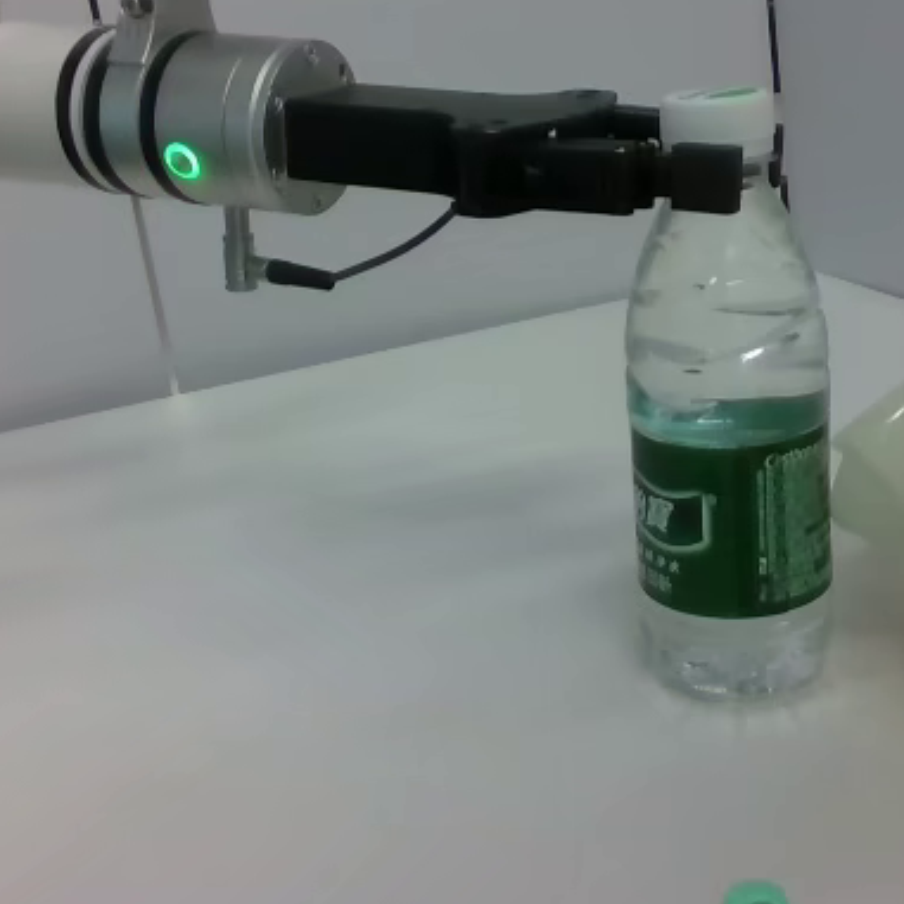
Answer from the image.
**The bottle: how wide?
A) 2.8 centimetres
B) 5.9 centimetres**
B)

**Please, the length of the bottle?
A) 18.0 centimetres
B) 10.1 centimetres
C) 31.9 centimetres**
A)

